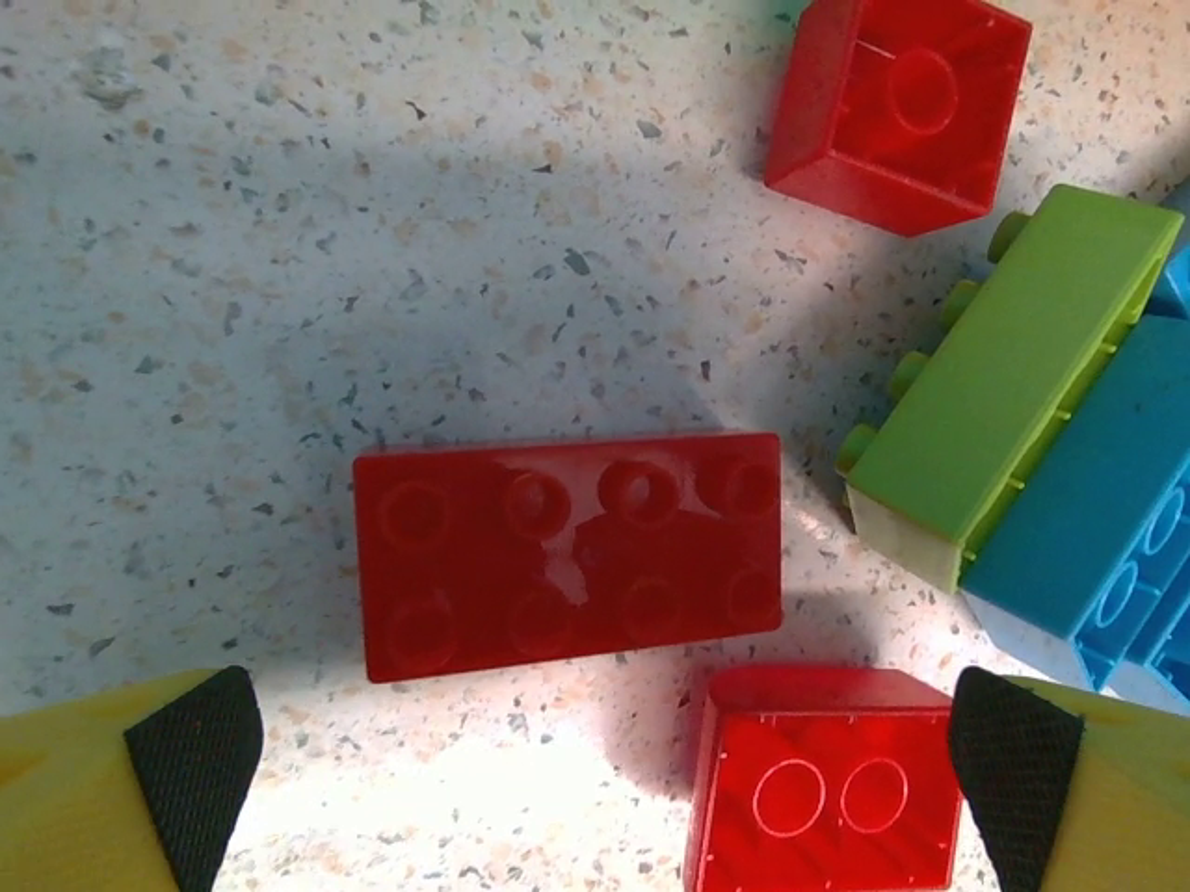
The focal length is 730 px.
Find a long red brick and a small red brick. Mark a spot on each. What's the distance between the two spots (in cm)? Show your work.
Long red brick: pixel (568, 552), depth ≈ 10.4 cm
Small red brick: pixel (897, 108), depth ≈ 11.2 cm
Offset across the image ≈ 8.5 cm
Depth offset = 11.2 − 10.4 = 0.8 cm
Distance = √(offset across the image² + depth offset²) = √(8.5² + 0.8²) = 8.5 cm
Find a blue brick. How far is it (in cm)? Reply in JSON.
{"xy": [1097, 511], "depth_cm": 12.1}
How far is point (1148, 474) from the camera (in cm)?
12.0
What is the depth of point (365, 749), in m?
0.117
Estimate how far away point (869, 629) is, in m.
0.142
